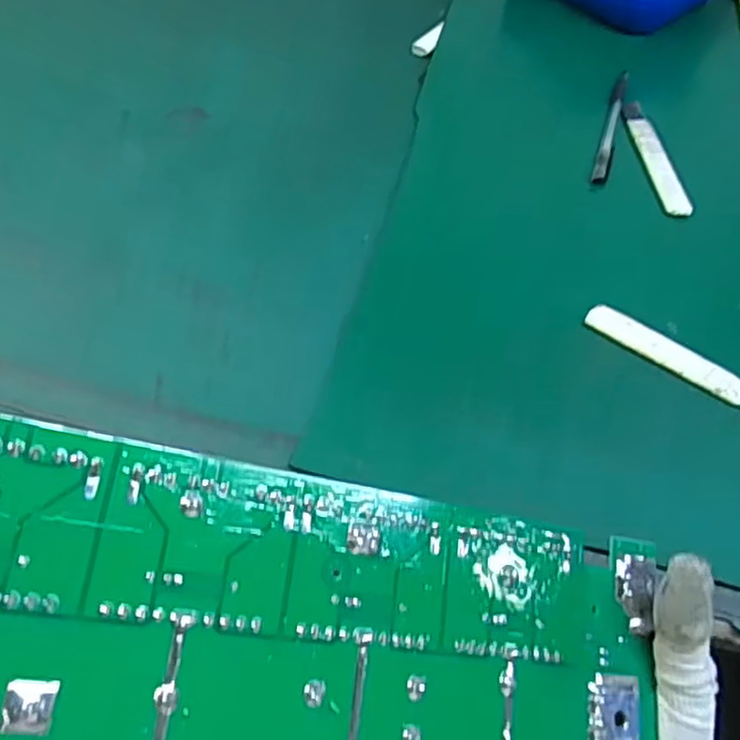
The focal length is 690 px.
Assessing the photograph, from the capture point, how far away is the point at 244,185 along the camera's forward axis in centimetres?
57.6

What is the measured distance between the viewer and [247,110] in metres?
0.626

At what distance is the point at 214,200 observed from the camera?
566mm

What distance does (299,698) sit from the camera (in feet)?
0.708

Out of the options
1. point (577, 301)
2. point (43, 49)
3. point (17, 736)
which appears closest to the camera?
point (17, 736)

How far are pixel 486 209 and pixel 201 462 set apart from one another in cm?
40.9

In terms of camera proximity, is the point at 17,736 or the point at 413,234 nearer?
the point at 17,736

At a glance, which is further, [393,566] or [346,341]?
[346,341]

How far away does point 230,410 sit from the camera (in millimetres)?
458

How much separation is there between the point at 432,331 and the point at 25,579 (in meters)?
0.354

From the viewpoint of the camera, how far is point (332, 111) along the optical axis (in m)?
0.628

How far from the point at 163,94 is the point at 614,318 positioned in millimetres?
448

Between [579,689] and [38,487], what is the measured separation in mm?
209

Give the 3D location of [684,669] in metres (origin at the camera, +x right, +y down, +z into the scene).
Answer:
(0.124, 0.118, 0.270)

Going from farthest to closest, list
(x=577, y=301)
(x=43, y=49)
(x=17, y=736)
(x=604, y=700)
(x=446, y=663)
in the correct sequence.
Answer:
1. (x=43, y=49)
2. (x=577, y=301)
3. (x=604, y=700)
4. (x=446, y=663)
5. (x=17, y=736)

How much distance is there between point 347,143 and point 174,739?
0.510 meters

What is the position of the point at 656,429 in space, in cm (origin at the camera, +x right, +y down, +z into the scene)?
(19.0, 4.0, 45.7)

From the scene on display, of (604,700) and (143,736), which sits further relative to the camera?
(604,700)

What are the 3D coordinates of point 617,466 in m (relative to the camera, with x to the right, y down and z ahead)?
(0.163, 0.064, 0.451)

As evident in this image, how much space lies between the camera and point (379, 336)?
49.0 cm

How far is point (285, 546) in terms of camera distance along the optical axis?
22.5 cm

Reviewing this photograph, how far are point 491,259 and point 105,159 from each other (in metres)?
0.345

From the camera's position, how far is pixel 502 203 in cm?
56.9
